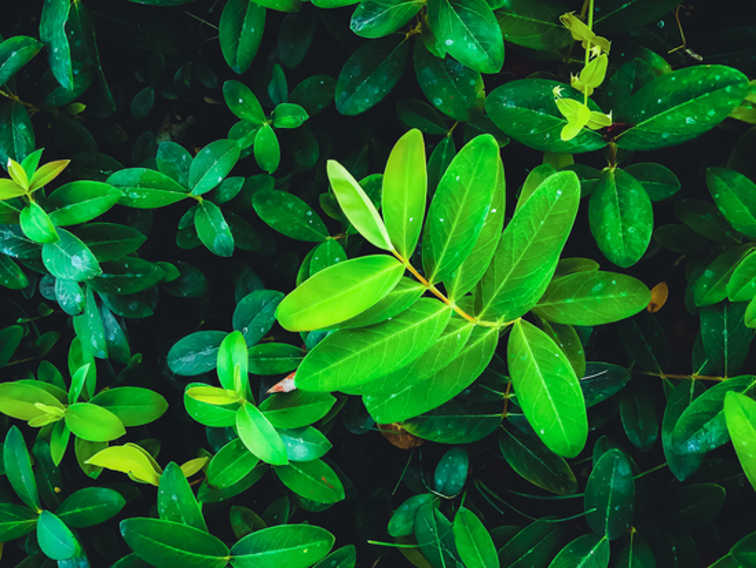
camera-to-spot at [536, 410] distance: 26.6 centimetres
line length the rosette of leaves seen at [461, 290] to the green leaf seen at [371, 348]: 4.8 centimetres
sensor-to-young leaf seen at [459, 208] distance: 24.8 centimetres
